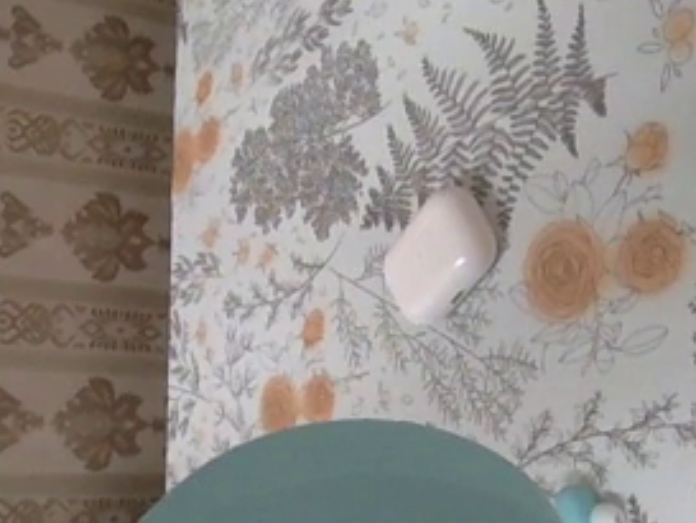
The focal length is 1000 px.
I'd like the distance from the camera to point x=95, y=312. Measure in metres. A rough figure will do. Its depth is about 0.74 metres.
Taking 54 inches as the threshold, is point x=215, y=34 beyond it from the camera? Nope.
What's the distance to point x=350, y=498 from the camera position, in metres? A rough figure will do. The camera is 0.08 metres from point x=350, y=498.
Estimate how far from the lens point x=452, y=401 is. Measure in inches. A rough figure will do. Roughly 18 inches from the viewpoint.
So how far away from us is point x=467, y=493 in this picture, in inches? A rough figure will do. 3 inches from the camera.
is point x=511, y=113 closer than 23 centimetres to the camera Nope.
